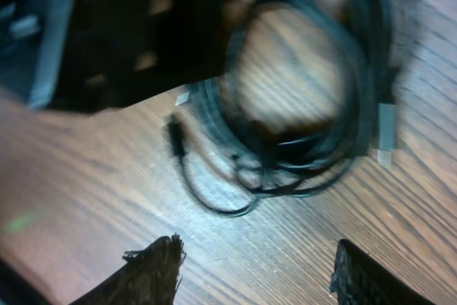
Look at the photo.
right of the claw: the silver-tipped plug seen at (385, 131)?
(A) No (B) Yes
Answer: B
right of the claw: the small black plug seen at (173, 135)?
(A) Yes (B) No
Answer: B
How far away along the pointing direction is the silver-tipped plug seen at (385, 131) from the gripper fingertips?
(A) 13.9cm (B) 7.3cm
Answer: B
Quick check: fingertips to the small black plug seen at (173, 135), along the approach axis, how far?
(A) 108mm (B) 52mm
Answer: A
